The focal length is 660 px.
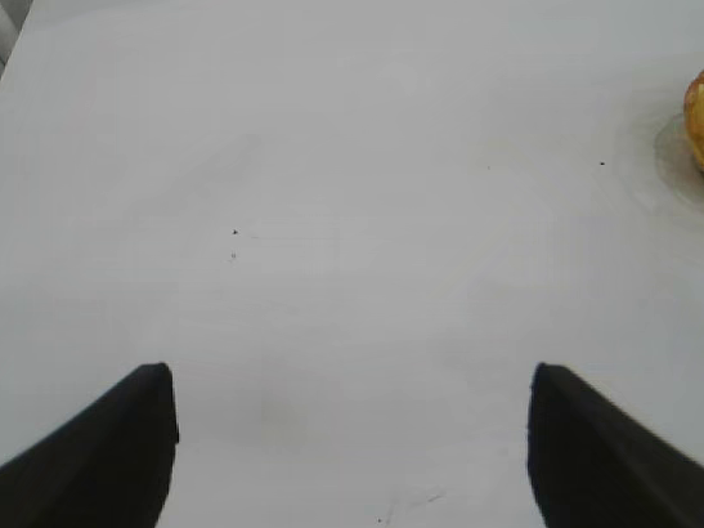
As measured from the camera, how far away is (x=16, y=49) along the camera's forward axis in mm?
565

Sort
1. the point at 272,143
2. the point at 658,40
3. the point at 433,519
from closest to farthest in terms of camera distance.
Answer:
the point at 433,519, the point at 272,143, the point at 658,40

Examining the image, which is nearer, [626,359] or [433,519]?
[433,519]

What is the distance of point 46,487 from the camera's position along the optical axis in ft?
0.263

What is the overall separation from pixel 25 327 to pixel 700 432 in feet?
1.264

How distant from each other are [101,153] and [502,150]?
0.291 meters

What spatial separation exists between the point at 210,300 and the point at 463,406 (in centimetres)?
16.5

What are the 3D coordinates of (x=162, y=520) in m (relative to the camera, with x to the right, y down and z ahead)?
(-0.095, 0.129, 0.336)

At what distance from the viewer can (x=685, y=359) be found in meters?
0.373

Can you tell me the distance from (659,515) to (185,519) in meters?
0.302

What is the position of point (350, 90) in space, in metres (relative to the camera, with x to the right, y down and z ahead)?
(-0.001, -0.135, 0.517)

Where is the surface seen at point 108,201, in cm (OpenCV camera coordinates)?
(-16.8, -4.3, 46.0)

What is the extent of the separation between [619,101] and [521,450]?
28.8cm

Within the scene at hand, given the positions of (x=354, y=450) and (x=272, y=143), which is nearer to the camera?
(x=354, y=450)

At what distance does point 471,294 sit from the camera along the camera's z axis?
1.328ft

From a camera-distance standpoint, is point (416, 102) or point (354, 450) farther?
point (416, 102)

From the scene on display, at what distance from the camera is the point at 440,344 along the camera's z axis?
0.386 meters

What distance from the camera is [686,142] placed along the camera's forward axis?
471 mm

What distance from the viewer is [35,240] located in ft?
1.451

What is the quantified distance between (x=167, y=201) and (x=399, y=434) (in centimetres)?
22.6

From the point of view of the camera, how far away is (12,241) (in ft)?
1.454

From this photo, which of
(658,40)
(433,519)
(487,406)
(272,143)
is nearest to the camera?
(433,519)

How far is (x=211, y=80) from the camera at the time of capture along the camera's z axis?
53.1 cm
